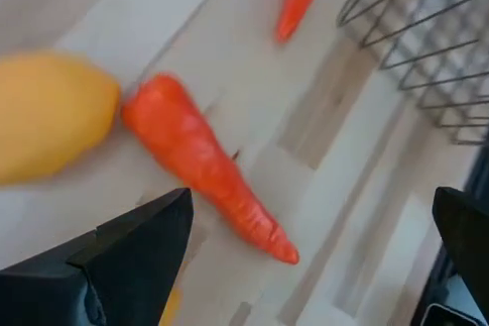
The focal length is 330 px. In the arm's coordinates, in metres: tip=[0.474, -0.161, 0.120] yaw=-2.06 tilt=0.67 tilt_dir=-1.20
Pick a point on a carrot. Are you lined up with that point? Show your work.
Carrot: pixel (205, 169)
Spot straight below the gripper: (232, 200)
Error right in the picture ≈ -0.017 m
Error up in the picture ≈ 0.017 m
Picture right, in the arm's axes = (cos(yaw), sin(yaw)) = (cos(-2.06), sin(-2.06)) = (-0.470, -0.883)
Picture up, in the arm's axes = (-sin(yaw), cos(yaw)) = (0.883, -0.470)
Move = error right × picture right + error up × picture up = -0.017 × (-0.470, -0.883) + 0.017 × (0.883, -0.470) = (0.023, 0.007) m
Goal = tip + move = (0.474, -0.161) + (0.023, 0.007) = (0.497, -0.154) m
Distance to move = √(0.023² + 0.007²) = 0.024 m
Lined up (within 0.02 m)? 0.024 ≥ 0.02, so no
